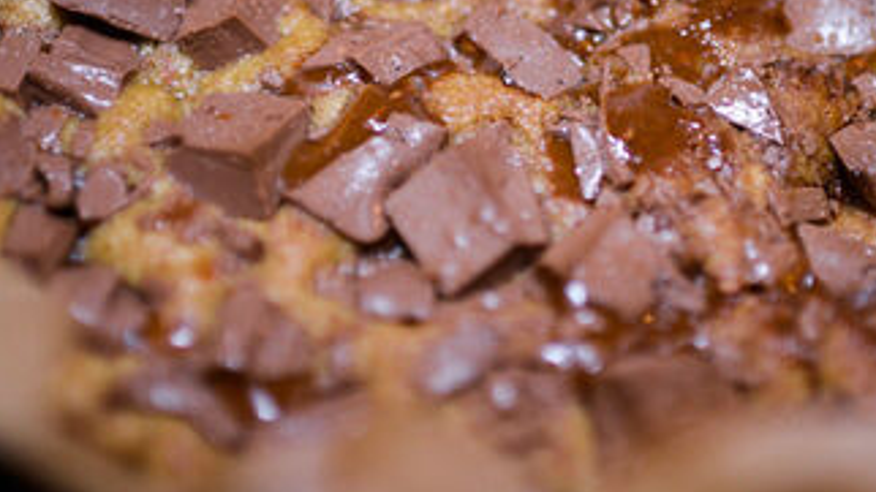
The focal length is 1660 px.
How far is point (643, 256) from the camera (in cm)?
23.0
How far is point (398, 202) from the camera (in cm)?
23.0
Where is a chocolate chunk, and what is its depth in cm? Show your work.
Pixel: (466, 210)
Edges: (420, 265), (515, 156)
Size in pixels = √((515 − 420)² + (265 − 156)²) = 145 px
Real size ≈ 2.0 cm
Distance from the camera = focal length × real size ÷ size in pixels = 1660 × 2.0 ÷ 145 = 22.9 cm
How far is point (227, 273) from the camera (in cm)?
22.8
